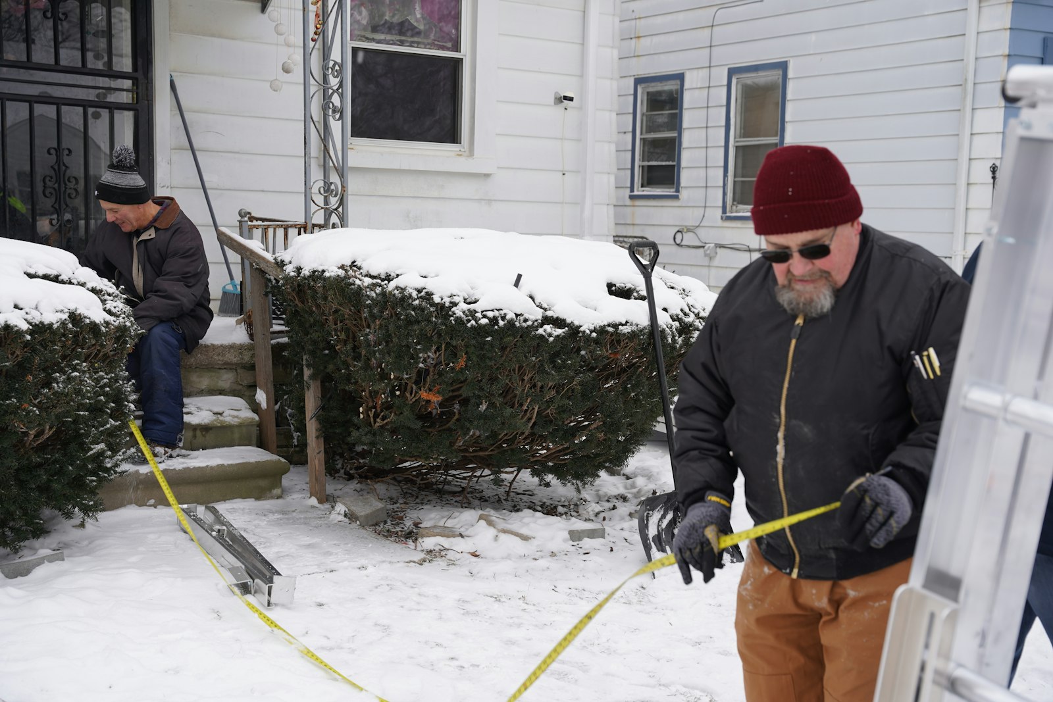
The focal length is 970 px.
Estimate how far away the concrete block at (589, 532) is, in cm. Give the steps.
Edge pixels: (568, 534), (605, 530)
Real size ≈ 19.8 cm
Size in pixels = √((605 − 568)² + (534 − 530)²) = 37 px
Distance = focal length × real size / size in pixels = 970 × 19.8 / 37 = 519.1 cm
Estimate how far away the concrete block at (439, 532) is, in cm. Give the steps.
Edge pixels: (416, 533), (462, 533)
Real size ≈ 23.5 cm
Size in pixels = 462 − 416 = 46 px
Distance = focal length × real size / size in pixels = 970 × 23.5 / 46 = 495.5 cm
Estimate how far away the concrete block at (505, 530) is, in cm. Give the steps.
Edge pixels: (479, 514), (528, 540)
Real size ≈ 29.6 cm
Size in pixels = √((528 − 479)² + (540 − 514)²) = 55 px
Distance = focal length × real size / size in pixels = 970 × 29.6 / 55 = 522.0 cm
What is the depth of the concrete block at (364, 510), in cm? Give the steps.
Edge pixels: (337, 498), (386, 518)
Real size ≈ 28.6 cm
Size in pixels = √((386 − 337)² + (518 − 498)²) = 53 px
Distance = focal length × real size / size in pixels = 970 × 28.6 / 53 = 523.4 cm
